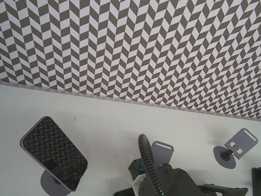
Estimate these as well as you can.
Measured along its longest side, the purple-rimmed phone at pixel 54,152 is about 14.9 cm.
Of the pair the phone stand at pixel 162,152 and the purple-rimmed phone at pixel 54,152, the one farther out is the phone stand.
